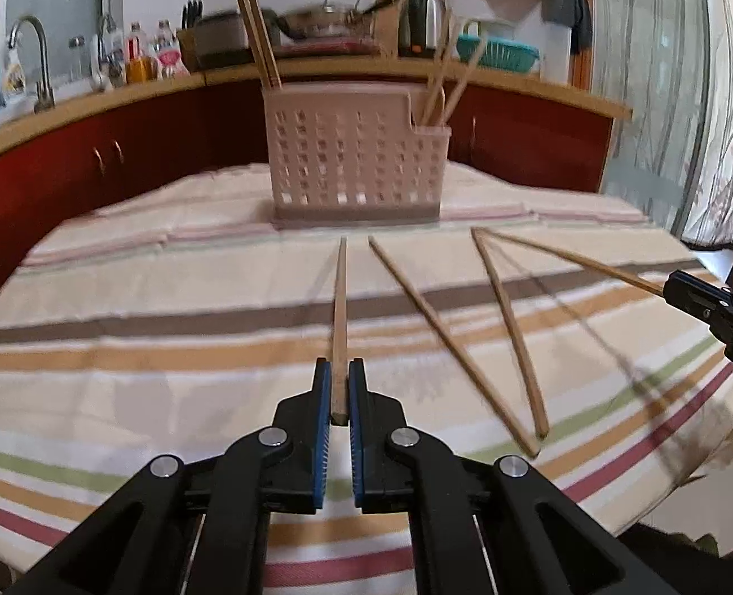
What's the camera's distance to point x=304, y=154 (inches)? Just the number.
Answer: 12.2
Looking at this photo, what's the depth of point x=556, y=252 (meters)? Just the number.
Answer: 0.340
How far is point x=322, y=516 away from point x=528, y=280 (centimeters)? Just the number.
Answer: 25.8
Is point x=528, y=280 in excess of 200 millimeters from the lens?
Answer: yes
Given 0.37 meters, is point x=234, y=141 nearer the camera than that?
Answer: no
